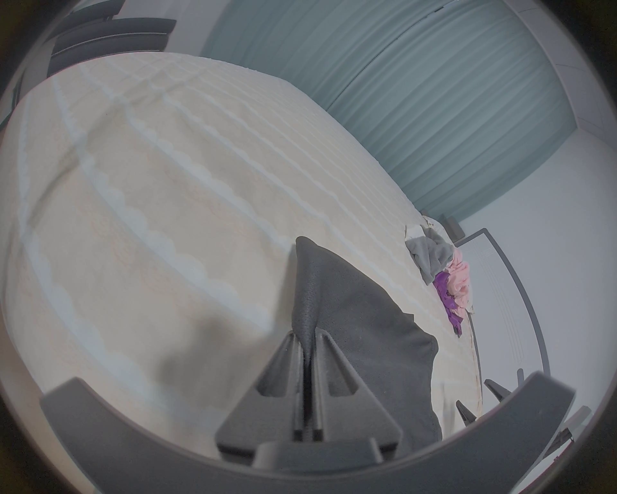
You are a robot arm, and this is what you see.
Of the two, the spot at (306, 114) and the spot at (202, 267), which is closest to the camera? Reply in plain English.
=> The spot at (202, 267), I think.
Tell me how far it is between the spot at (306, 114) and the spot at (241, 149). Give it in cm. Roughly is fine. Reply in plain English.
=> Estimated: 51 centimeters.
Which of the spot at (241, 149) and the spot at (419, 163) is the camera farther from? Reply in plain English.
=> That's the spot at (419, 163).
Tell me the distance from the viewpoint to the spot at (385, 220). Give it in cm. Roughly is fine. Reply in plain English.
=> Roughly 42 centimeters from the viewpoint.
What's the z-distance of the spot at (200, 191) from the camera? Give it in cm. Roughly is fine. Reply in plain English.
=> Close to 13 centimeters.
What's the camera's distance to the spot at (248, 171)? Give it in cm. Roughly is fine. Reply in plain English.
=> I'd estimate 18 centimeters.
